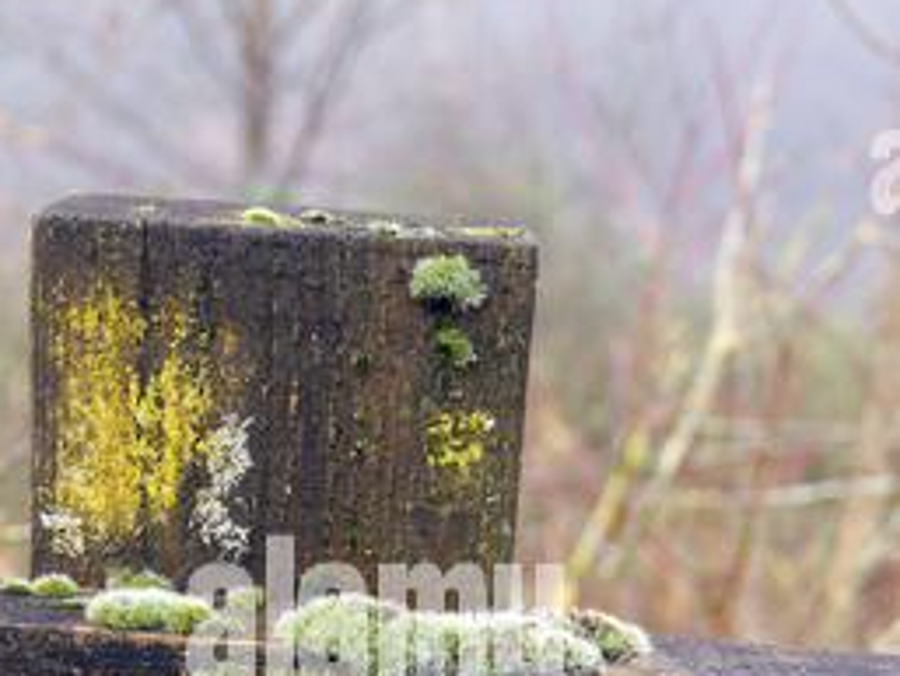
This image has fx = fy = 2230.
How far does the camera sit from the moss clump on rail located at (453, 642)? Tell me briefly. 22.7 in or so.
